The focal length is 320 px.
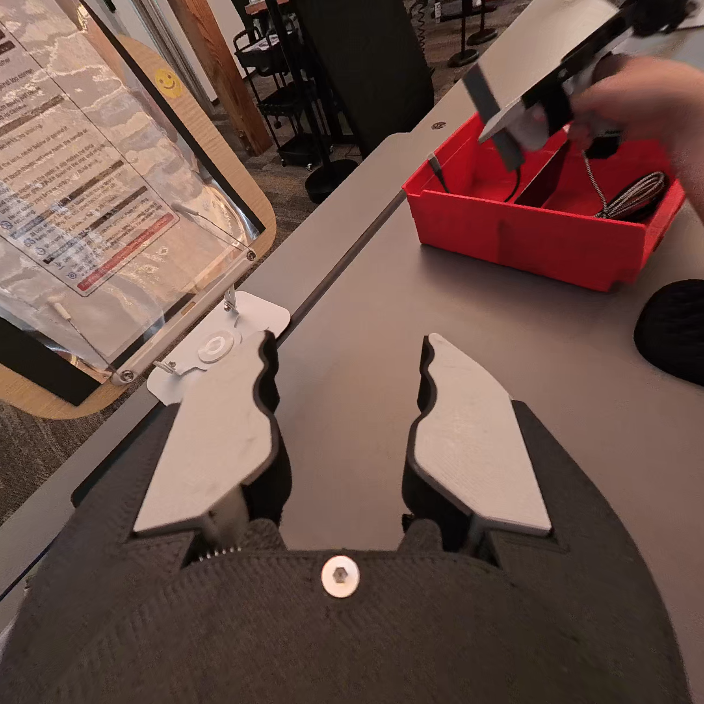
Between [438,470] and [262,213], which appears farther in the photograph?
[262,213]

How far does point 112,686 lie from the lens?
0.129 ft

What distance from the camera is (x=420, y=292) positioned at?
46.9 centimetres

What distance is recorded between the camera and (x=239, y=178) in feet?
1.272

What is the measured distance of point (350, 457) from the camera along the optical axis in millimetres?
359

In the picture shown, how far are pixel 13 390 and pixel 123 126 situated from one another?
0.884ft

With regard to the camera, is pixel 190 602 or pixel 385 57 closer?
pixel 190 602

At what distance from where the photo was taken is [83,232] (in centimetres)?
30.3

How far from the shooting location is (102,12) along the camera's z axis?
8.976 ft

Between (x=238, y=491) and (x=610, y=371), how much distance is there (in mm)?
401

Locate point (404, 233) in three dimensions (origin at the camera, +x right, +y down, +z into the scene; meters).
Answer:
(0.092, -0.206, 0.555)

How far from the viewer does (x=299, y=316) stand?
0.513 m

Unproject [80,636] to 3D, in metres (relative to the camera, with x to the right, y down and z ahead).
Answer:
(-0.040, 0.042, 0.046)

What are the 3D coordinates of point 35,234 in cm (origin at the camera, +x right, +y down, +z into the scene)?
(-28.1, -10.4, 28.3)

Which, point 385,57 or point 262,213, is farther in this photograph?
point 385,57

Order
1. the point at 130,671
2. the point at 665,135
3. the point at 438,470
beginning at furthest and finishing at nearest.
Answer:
the point at 665,135 > the point at 438,470 > the point at 130,671

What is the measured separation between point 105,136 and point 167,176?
0.181 ft

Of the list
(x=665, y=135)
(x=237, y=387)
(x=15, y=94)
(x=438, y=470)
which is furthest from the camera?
(x=665, y=135)

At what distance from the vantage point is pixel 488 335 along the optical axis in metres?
0.399

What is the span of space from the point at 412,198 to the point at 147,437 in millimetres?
462

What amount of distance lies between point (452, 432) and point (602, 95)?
42.1 centimetres

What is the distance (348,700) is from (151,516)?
46 mm

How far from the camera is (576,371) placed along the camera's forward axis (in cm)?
34.5
